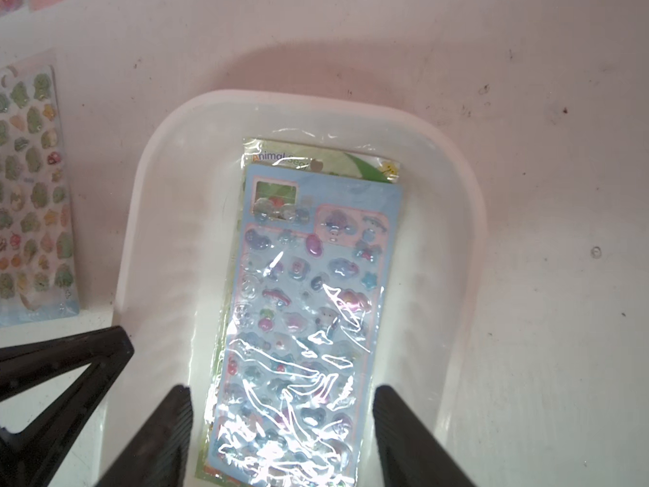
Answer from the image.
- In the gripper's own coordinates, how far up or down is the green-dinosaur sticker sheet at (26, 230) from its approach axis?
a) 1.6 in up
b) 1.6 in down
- b
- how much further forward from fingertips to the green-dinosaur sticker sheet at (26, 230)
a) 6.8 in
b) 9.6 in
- a
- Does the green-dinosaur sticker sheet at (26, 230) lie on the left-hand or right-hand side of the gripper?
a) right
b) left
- b
